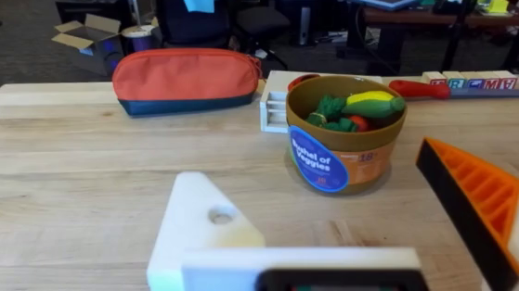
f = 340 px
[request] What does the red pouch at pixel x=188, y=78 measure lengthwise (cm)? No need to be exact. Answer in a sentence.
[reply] It measures roughly 24 cm.
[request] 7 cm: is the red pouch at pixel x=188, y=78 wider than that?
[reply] yep
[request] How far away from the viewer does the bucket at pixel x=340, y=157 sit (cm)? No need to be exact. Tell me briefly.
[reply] Roughly 36 cm from the viewpoint.
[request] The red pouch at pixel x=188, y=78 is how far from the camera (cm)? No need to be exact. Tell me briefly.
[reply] Roughly 55 cm.
